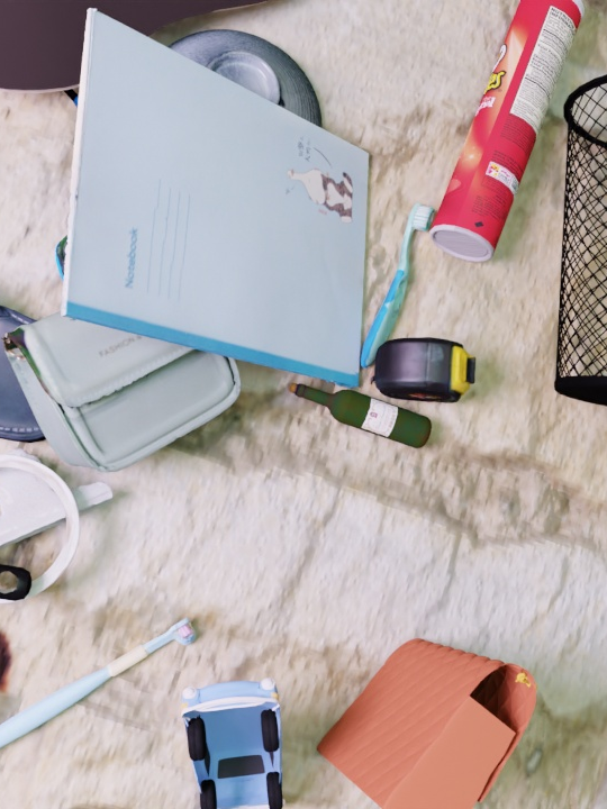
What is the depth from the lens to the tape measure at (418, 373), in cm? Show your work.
Edges: (374, 366), (475, 372)
True span across the view ≈ 7.2 cm
Apparent span = √((475 − 374)² + (372 − 366)²) = 101 px
Focal length ≈ 1030 px
Distance = focal length × true span / apparent span = 1030 × 7.2 / 101 = 73.4 cm
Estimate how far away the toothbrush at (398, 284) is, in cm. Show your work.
Edges: (425, 205), (368, 367)
True span across the view ≈ 12.7 cm
Apparent span = √((425 − 368)² + (367 − 205)²) = 172 px
Distance = focal length × true span / apparent span = 1030 × 12.7 / 172 = 76.1 cm
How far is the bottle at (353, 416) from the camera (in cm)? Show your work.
Edges: (288, 386), (430, 435)
True span across the view ≈ 10.7 cm
Apparent span = √((430 − 288)² + (435 − 386)²) = 150 px
Distance = focal length × true span / apparent span = 1030 × 10.7 / 150 = 73.5 cm
